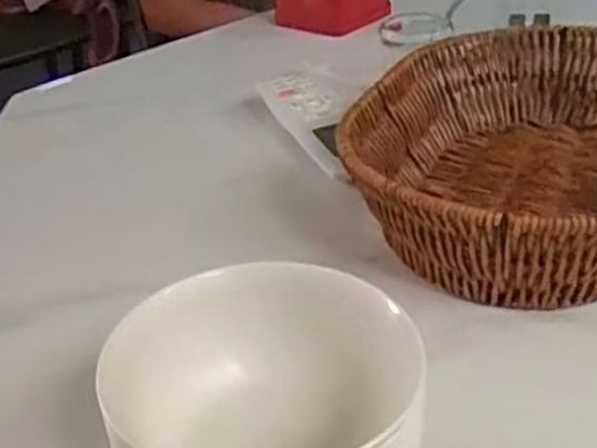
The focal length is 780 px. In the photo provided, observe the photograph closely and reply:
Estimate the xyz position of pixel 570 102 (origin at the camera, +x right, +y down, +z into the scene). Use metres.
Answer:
(0.194, -0.086, 0.586)

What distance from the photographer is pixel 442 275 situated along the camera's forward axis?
1.365 ft

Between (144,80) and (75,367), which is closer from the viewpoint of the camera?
(75,367)

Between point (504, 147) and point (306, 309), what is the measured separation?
0.941 ft

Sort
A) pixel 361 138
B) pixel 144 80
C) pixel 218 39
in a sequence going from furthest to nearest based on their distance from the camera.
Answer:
pixel 218 39
pixel 144 80
pixel 361 138

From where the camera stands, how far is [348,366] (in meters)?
0.324

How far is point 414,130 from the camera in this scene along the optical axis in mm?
540

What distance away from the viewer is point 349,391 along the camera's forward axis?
32.4cm

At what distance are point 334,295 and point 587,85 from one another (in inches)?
13.71

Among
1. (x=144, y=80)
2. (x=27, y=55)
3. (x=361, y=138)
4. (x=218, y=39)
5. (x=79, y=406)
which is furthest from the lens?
(x=27, y=55)

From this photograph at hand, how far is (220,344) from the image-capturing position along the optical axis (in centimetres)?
32.1

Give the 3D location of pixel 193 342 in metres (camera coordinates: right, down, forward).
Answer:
(-0.043, 0.049, 0.318)

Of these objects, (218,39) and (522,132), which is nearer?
(522,132)

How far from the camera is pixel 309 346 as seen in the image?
32.5 centimetres

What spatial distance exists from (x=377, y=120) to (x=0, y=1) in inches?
98.05

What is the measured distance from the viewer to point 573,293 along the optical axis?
40.1 cm

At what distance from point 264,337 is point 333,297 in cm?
3.3

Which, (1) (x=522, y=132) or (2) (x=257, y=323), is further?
(1) (x=522, y=132)

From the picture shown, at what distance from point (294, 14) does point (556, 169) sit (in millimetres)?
456

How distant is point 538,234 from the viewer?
14.21 inches

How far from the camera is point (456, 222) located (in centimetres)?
37.5

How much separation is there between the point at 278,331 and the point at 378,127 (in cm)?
21.1

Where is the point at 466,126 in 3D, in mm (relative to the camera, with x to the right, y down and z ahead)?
(120, -70, 584)
